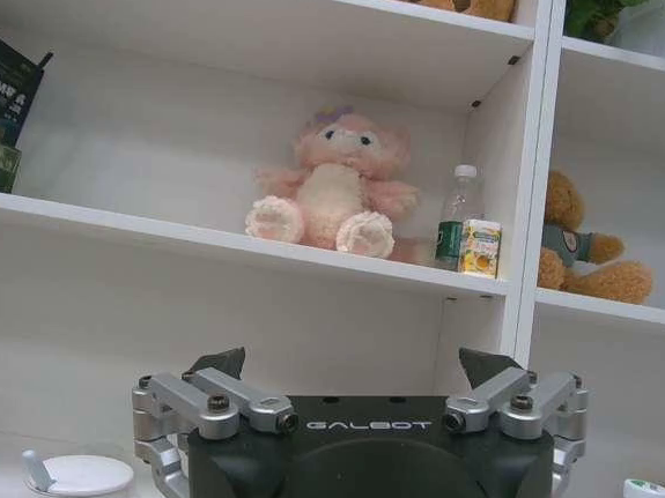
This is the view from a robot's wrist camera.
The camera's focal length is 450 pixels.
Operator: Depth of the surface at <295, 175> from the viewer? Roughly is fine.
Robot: 690 millimeters, roughly.
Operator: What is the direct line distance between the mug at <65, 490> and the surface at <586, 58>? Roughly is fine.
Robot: Around 757 millimeters.
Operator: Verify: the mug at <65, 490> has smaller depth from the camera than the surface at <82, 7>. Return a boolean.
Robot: true
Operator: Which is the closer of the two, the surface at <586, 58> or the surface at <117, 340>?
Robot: Pretty sure it's the surface at <586, 58>.
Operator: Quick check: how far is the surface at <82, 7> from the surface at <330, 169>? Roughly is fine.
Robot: It's about 451 millimeters.
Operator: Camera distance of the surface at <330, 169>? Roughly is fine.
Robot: Looks like 671 millimeters.
